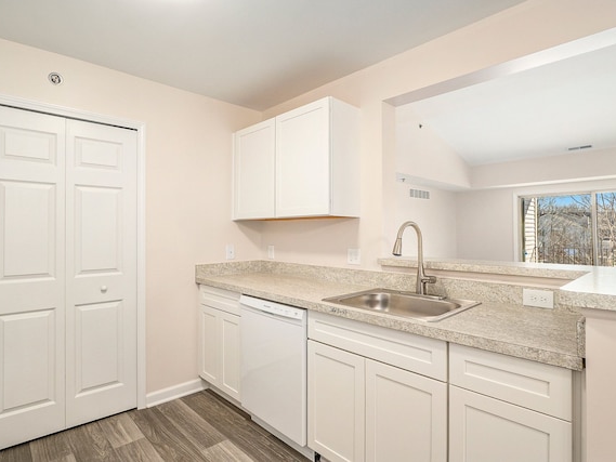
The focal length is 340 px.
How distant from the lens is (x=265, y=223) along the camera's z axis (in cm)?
326

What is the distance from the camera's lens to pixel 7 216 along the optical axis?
1986mm

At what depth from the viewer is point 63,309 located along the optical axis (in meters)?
2.17

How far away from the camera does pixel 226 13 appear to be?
176 cm

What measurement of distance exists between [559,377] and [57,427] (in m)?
2.71

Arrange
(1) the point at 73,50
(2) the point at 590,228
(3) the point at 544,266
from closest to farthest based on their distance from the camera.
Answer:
(3) the point at 544,266, (1) the point at 73,50, (2) the point at 590,228

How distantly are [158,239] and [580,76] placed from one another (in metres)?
3.78

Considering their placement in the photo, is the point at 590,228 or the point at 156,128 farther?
the point at 590,228

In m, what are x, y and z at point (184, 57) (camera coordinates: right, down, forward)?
(-0.80, -1.12, 2.21)

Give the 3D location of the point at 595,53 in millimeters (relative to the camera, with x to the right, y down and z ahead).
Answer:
(2104, -1299, 2566)

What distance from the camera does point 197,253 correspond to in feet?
9.17

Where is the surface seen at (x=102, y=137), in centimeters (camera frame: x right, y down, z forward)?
(-141, -64, 232)

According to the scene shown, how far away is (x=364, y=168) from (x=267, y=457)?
1.89 meters

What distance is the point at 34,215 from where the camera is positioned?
2069 millimetres

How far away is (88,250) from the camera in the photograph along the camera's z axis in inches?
89.5

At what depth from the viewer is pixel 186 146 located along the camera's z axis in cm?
273

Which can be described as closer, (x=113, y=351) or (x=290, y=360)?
(x=290, y=360)

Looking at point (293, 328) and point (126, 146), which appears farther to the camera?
point (126, 146)

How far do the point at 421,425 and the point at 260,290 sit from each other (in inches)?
45.0

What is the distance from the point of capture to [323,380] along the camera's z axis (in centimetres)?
180

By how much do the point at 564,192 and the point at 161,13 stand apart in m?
6.13

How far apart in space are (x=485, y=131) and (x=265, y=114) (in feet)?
10.6

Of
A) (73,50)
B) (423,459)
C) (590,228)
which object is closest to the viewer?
(423,459)
